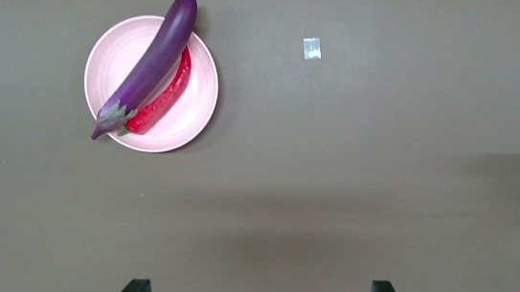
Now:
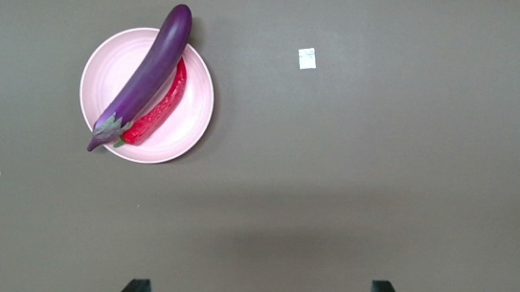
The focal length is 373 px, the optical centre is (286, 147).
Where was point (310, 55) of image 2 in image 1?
[315, 44]
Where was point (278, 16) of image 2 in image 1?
[283, 6]
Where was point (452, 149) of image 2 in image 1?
[457, 141]
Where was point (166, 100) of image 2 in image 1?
[170, 88]
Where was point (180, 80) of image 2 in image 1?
[185, 69]
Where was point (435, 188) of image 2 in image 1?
[439, 179]
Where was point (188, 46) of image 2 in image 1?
[193, 34]
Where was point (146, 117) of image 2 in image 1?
[150, 105]
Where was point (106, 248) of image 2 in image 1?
[109, 237]
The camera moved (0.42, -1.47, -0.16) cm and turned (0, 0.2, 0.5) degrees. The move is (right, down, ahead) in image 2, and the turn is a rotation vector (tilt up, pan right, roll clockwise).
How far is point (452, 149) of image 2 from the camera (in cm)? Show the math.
Same point in image 1: (457, 141)
Lens distortion: small
Without the rotation = (457, 141) rotated by (0, -0.2, -0.5) degrees = (455, 140)
Parallax in y = 140 - 149 = -9 px, too small to triangulate
Depth by eye: about 57.1 cm
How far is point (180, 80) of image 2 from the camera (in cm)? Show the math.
Same point in image 1: (185, 69)
Lens distortion: small
Without the rotation = (185, 69) rotated by (0, -0.2, -0.5) degrees = (183, 70)
Parallax in y = 70 - 80 = -10 px
Pixels from centre = 70 - 147 = -77 px
Depth = (focal length * move down - pixels from centre * move ahead) / parallax = (373 * (-1.47) - (-77) * (-0.16)) / (-10) = (-548.31 - 12.32) / (-10) = -560.63 / (-10) = 56.1 cm
